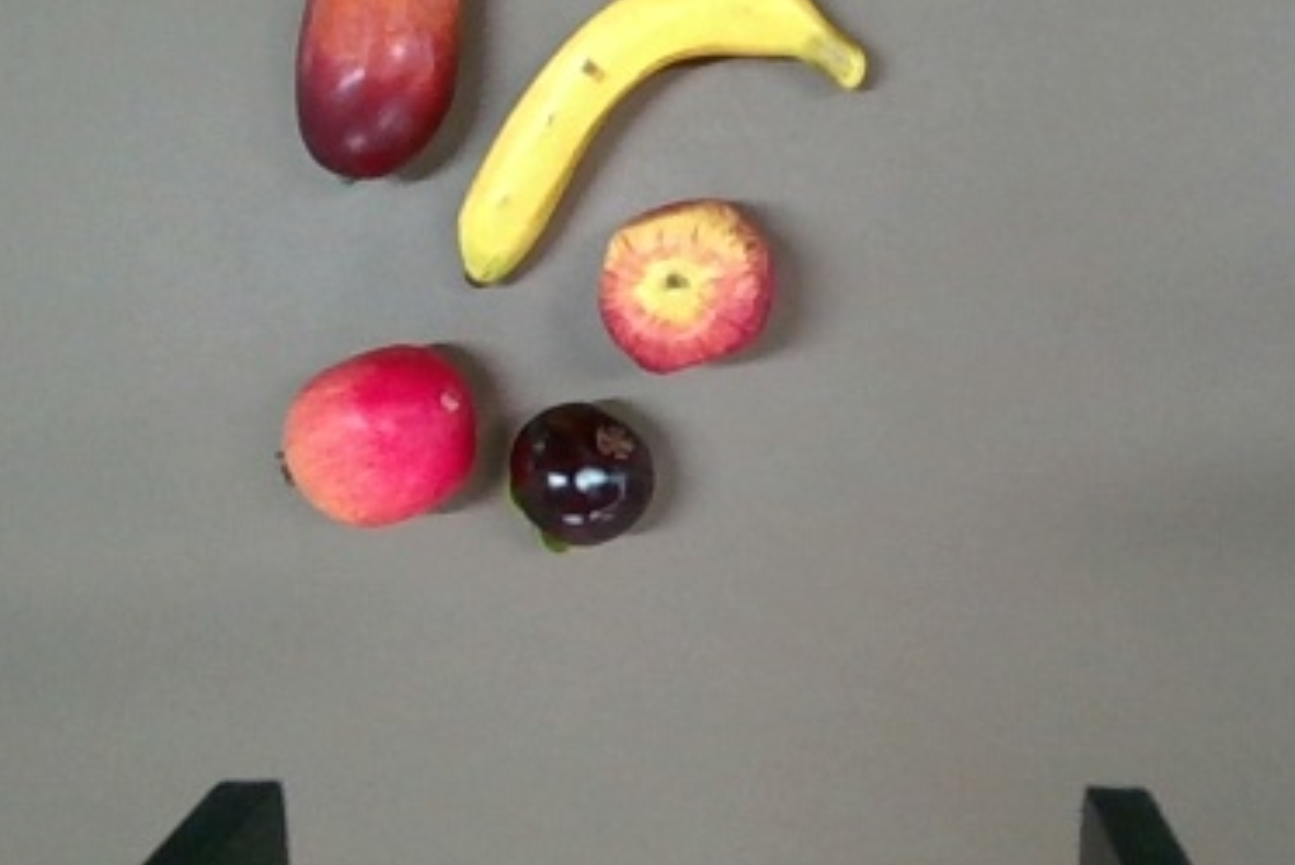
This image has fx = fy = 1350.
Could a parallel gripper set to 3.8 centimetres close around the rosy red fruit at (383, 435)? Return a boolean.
False

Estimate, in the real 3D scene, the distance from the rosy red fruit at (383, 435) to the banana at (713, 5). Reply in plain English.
The straight-line distance between the rosy red fruit at (383, 435) and the banana at (713, 5) is 22.0 centimetres.

